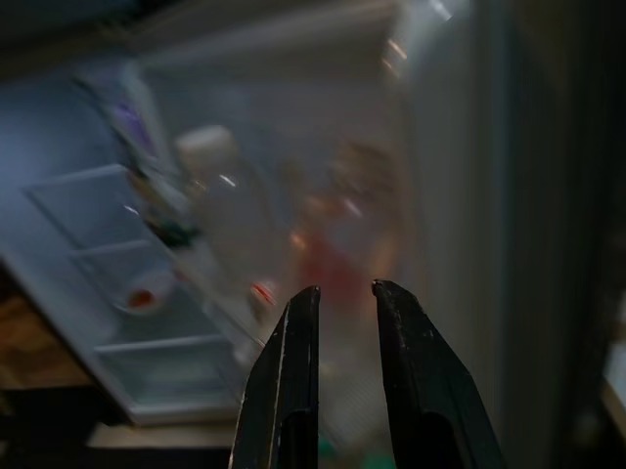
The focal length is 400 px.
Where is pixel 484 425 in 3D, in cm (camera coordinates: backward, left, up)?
(-6.3, -2.8, -3.2)

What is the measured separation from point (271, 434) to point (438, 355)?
1.37 inches

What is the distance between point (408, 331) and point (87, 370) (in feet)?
3.170

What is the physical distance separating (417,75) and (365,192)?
47mm

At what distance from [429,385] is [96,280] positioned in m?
0.913

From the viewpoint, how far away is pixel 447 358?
7.5cm

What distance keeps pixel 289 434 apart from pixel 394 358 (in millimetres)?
26

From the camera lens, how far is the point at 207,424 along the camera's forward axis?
2.889ft

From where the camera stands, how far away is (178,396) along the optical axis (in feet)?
2.826

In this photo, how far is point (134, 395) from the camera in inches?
34.40

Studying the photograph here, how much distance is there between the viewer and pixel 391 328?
0.083 m

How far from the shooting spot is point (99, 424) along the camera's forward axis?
947 millimetres

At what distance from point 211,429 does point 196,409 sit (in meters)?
0.059

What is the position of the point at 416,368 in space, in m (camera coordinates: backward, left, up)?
(-0.072, -0.019, -0.025)

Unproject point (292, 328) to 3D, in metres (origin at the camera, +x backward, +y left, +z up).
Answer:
(-0.084, 0.004, -0.021)

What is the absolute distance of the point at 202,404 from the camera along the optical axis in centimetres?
85.3

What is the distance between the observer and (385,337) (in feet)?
0.283

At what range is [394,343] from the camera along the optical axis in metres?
0.079
